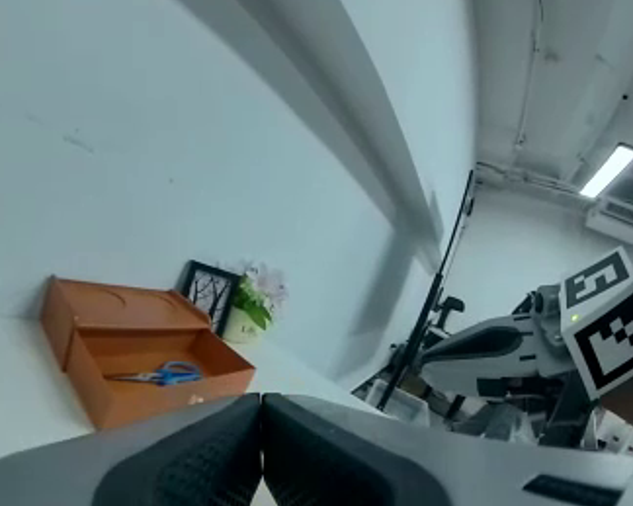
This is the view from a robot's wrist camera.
120cm: is point [254, 204] farther than that from the camera?
No
Is point [210, 370] less than 30cm out from the lens?
No
How far from the camera would you say point [141, 266] is (cm)?
49.1
Estimate the distance between the camera and point [346, 266]. Measure in cm.
138.1
Which one is less deep in the scene, point [43, 249] or point [190, 42]?
point [43, 249]
i need the depth for point [102, 344]
Measure in cm.
33.2
Taking depth into account, what's the distance between point [141, 266] and point [102, 344] (cm)?
19.4
